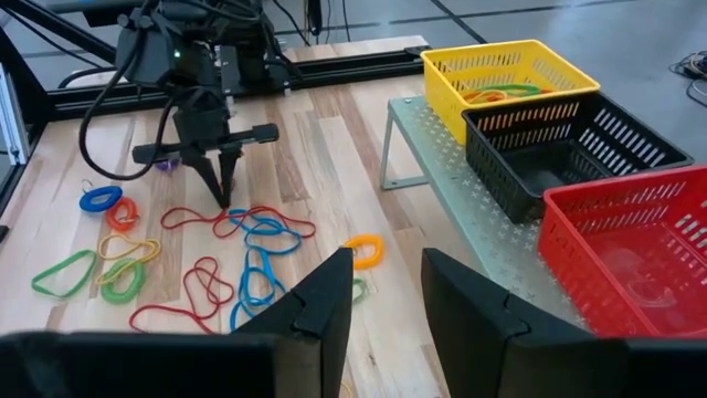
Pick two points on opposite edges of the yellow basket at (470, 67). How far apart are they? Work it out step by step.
Real size ≈ 15.3 cm
Edge pixels: (430, 103), (556, 53)
Size in pixels = √((556 − 430)² + (103 − 53)²) = 136 px
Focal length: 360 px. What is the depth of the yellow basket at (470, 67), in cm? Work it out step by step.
Depth = focal length × real size / size in pixels = 360 × 15.3 / 136 = 40.5 cm
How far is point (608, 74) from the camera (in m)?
2.555
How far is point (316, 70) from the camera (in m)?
0.738
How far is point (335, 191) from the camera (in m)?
0.520
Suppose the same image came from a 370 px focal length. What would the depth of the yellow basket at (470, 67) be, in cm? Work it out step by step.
Depth = focal length × real size / size in pixels = 370 × 15.3 / 136 = 41.6 cm
